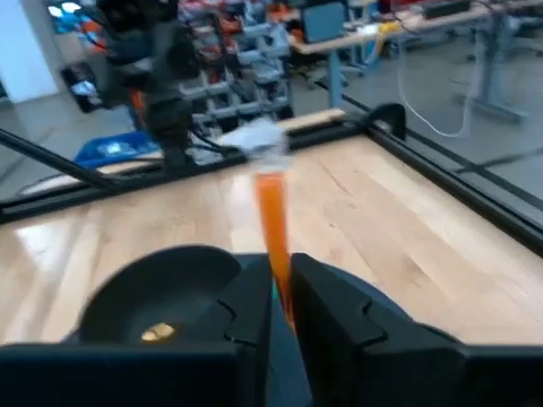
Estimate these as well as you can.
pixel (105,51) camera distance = 0.39 meters
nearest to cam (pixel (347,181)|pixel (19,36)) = pixel (347,181)
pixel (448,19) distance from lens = 2.19 meters
